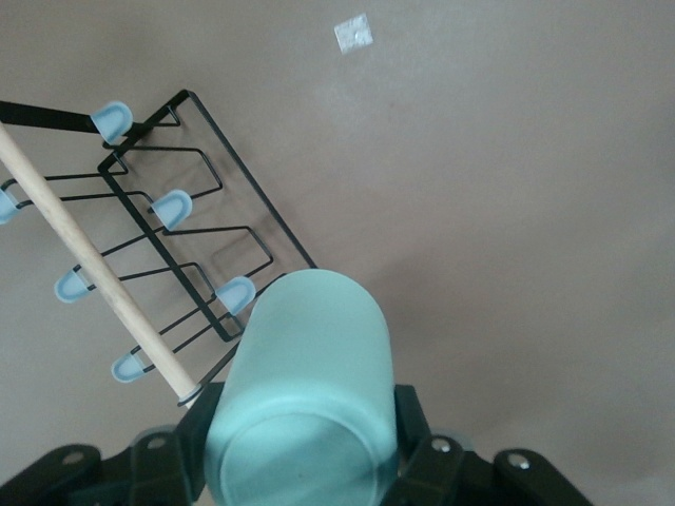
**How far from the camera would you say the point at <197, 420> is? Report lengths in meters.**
approximately 0.129 m

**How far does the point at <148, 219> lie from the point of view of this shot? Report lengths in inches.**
approximately 17.3 in

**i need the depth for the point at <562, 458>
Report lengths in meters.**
approximately 0.417 m

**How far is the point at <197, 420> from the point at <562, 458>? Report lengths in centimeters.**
approximately 42.8 cm

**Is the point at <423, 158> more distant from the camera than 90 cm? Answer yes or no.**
no

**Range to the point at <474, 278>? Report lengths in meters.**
approximately 0.391 m

